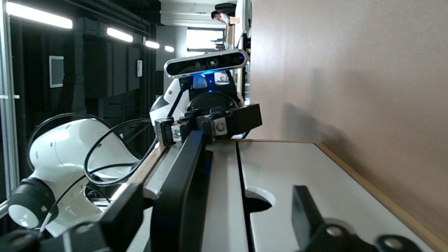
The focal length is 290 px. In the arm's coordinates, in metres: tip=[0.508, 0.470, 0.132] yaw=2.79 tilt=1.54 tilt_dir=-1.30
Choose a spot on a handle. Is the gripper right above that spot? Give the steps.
Handle: at (183, 184)
Going straight down, the gripper lands at: (441, 195)
Offset right in the image ~ 0.019 m, ignoring height (the point only appears left of the landing spot because of the viewpoint)
Offset up in the image ~ -0.005 m, ignoring height (the point only appears above the landing spot because of the viewpoint)
Image right, in the arm's axes = (cos(yaw), sin(yaw)) = (cos(2.79), sin(2.79)) = (-0.939, 0.344)
Image up, in the arm's axes = (-sin(yaw), cos(yaw)) = (-0.344, -0.939)
Move = offset right * image right + offset up * image up = 0.019 * (-0.939, 0.344) + (-0.005) * (-0.344, -0.939) = (-0.016, 0.011) m
New position = tip + move = (0.508, 0.470) + (-0.016, 0.011) = (0.492, 0.481) m
Distance to move = sqrt((-0.016)**2 + 0.011**2) = 0.019 m
Lined up (within 0.02 m)? 0.019 < 0.02, so yes
